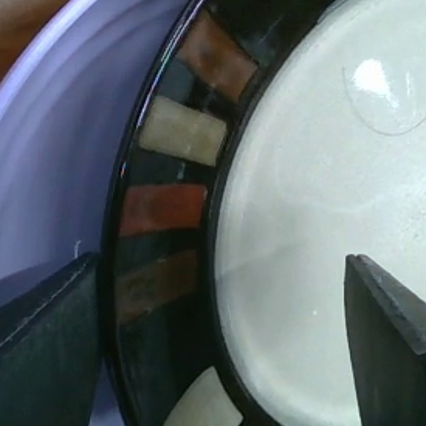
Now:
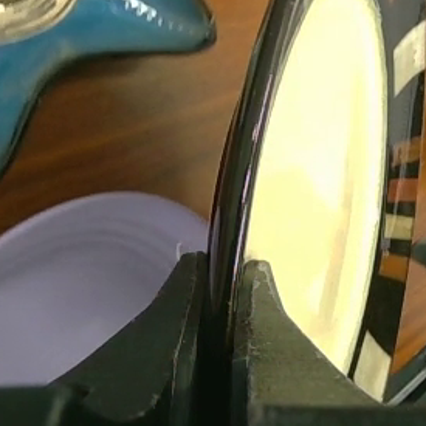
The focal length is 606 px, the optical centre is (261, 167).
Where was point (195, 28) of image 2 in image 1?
out of view
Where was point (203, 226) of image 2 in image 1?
hidden
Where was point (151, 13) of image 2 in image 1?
out of view
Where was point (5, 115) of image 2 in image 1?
out of view
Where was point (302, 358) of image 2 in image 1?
on the gripper
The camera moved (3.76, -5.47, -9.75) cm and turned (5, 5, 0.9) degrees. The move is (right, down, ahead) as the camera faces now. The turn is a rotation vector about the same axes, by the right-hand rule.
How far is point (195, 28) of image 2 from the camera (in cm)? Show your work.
Same point in image 1: out of view, so can't triangulate
Depth ≈ 29.0 cm
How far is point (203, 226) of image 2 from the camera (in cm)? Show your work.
Same point in image 1: hidden, so can't triangulate
Depth ≈ 28.3 cm
